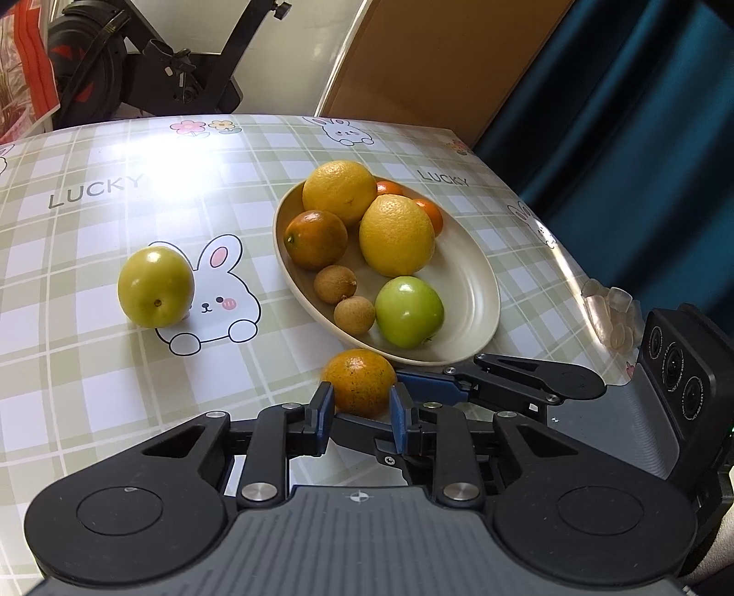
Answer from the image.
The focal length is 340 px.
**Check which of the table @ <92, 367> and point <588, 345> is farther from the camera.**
Point <588, 345>.

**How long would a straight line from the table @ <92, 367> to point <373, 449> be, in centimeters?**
About 15.8 centimeters.

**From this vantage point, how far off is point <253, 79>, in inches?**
About 38.0 inches.

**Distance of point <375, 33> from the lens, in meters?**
About 0.441 meters.

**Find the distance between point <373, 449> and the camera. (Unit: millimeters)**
About 142 millimeters.

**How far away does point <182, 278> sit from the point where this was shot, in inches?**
About 6.4 inches.

